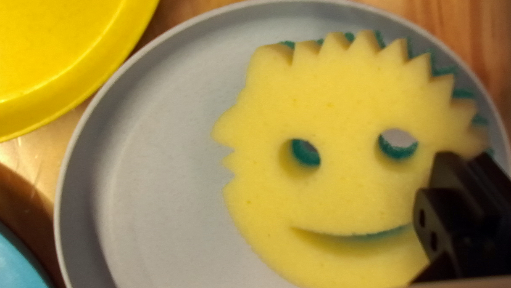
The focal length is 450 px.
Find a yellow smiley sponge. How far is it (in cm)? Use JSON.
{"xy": [338, 94], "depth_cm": 14.6}
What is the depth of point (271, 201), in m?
0.166
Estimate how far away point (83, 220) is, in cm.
23.7
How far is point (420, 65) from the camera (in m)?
0.140
